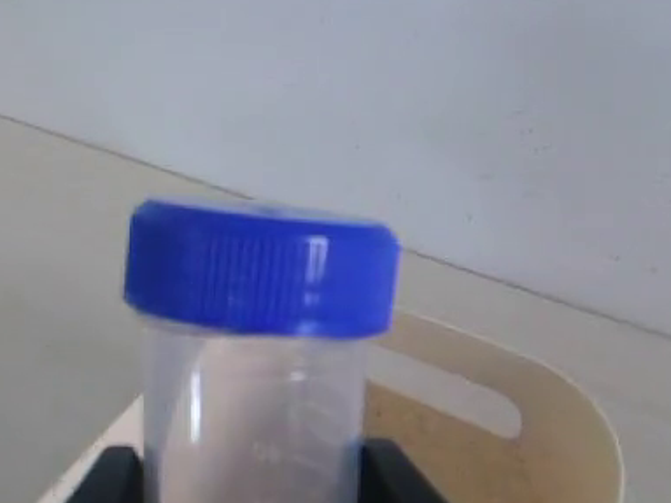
<question>Estimate the distance that separates the cream bin at 514,488 and the blue screw cap at 260,270. Use m. Roughly is fine.</question>
<answer>The real-world distance between the cream bin at 514,488 and the blue screw cap at 260,270 is approximately 0.33 meters.</answer>
<question>Can you tell how far the blue screw cap at 260,270 is from the camera? Use m. Roughly is fine.</question>
<answer>The camera sees the blue screw cap at 260,270 at a depth of 0.10 meters.</answer>
<question>Tell me how far into the scene the cream bin at 514,488 sits, measured from the camera. Use m. Roughly is fine.</question>
<answer>From the viewpoint of this photo, the cream bin at 514,488 is 0.40 meters away.</answer>
<question>Report the depth value at point 466,70. Use m. Roughly is fine.</question>
<answer>The camera is separated from point 466,70 by 0.50 meters.</answer>
<question>Determine the distance from point 86,135 to point 596,246. Use m. Roughly is fine.</question>
<answer>A string stretched from point 86,135 to point 596,246 would measure 0.46 meters.</answer>
<question>So how far away from us is point 86,135 in this picture? Use m. Roughly is fine.</question>
<answer>From the lens, point 86,135 is about 0.78 meters away.</answer>
<question>Point 20,109 or point 84,27: which one is farther away from the camera?</question>
<answer>Of point 20,109 and point 84,27, the one with the larger depth is point 20,109.</answer>
